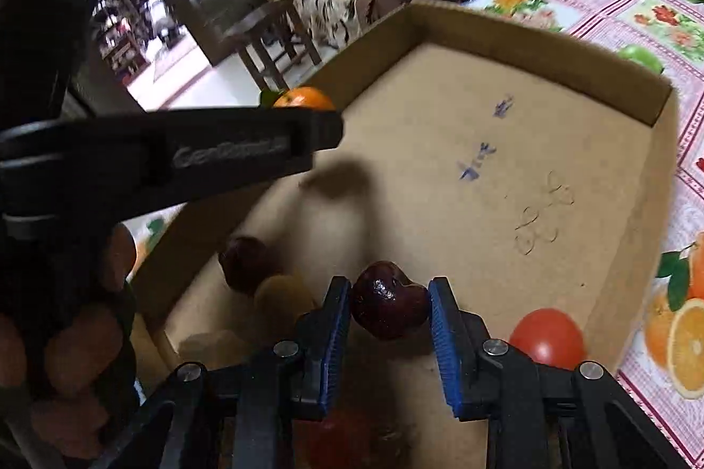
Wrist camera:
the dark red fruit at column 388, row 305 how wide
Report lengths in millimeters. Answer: Approx. 28 mm
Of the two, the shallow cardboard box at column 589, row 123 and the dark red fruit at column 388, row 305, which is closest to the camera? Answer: The dark red fruit
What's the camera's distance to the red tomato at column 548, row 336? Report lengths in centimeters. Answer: Approx. 9.5 cm
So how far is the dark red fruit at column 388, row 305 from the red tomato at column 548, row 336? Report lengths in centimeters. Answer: Approx. 5.7 cm
